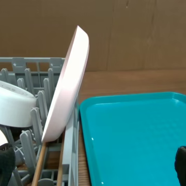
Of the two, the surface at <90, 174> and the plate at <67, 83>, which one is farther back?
The surface at <90, 174>.
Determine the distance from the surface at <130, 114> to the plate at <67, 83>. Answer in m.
0.254 metres.
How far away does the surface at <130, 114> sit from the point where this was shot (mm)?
405 millimetres.
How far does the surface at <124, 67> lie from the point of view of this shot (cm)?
64.6 centimetres.
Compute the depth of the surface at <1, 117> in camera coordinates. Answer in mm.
247 millimetres.
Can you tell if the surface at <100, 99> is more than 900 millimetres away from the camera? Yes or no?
No.
